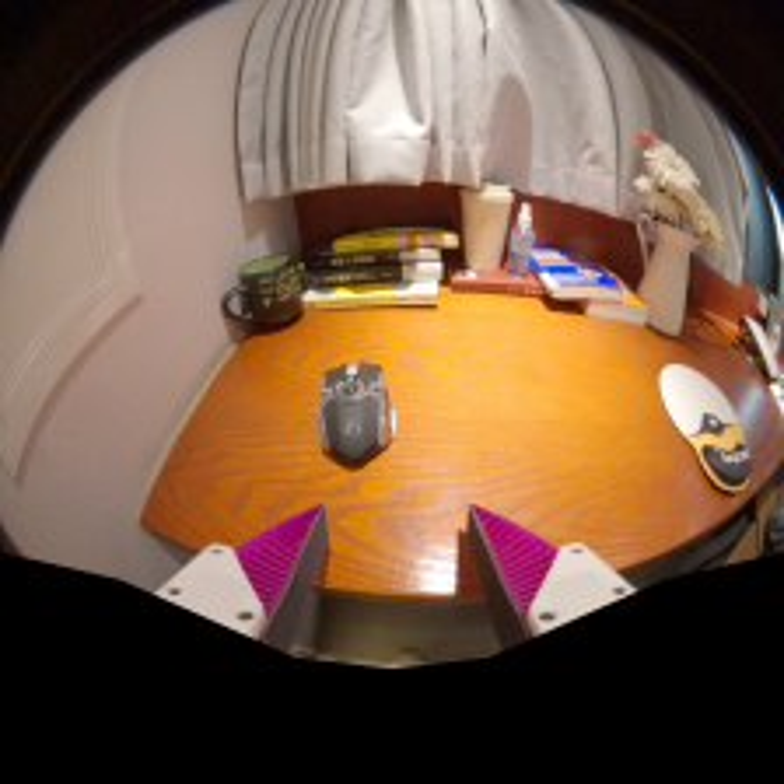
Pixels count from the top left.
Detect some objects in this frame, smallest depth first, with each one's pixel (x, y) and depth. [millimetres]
- black computer mouse: [355, 418]; 258 mm
- dark green mug: [267, 288]; 382 mm
- book: [628, 309]; 406 mm
- white paper cup: [488, 208]; 415 mm
- clear spray bottle: [523, 236]; 426 mm
- book: [565, 278]; 429 mm
- book: [421, 292]; 440 mm
- book: [376, 271]; 460 mm
- book: [383, 239]; 460 mm
- book: [323, 257]; 471 mm
- book: [470, 281]; 478 mm

